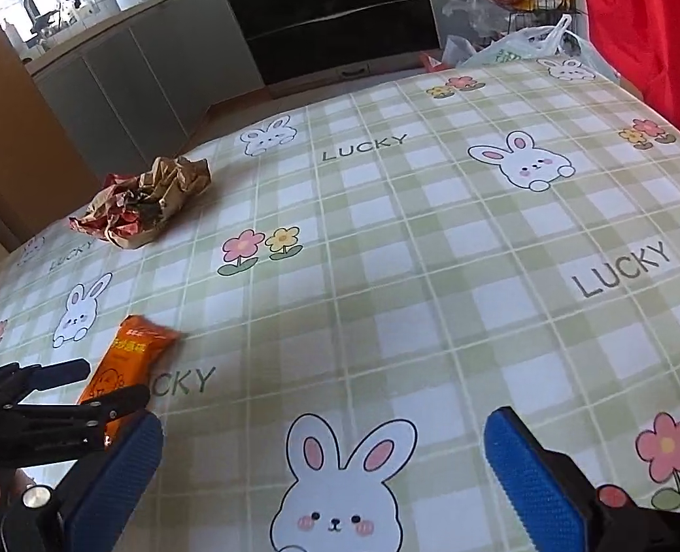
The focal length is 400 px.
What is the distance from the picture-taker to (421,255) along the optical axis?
28.9cm

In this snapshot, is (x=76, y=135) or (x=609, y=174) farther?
(x=76, y=135)

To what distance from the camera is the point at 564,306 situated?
227 mm

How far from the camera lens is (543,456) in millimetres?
80

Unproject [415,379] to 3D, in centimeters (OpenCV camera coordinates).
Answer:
(4.4, 5.9, 22.5)

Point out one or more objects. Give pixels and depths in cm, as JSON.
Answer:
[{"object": "table", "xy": [456, 288], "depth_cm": 26.0}]

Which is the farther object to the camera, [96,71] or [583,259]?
[96,71]

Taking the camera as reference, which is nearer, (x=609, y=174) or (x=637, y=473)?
(x=637, y=473)

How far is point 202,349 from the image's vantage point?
0.28 meters

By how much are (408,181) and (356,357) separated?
181mm

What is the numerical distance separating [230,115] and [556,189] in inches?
76.85

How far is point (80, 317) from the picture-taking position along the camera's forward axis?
1.182ft

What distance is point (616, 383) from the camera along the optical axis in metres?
0.18

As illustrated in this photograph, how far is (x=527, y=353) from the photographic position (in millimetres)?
215

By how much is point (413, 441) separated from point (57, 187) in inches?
42.83

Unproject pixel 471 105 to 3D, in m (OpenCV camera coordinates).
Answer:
(0.155, -0.202, 0.427)

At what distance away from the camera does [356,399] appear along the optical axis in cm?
22.6

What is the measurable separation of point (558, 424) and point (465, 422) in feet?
0.17
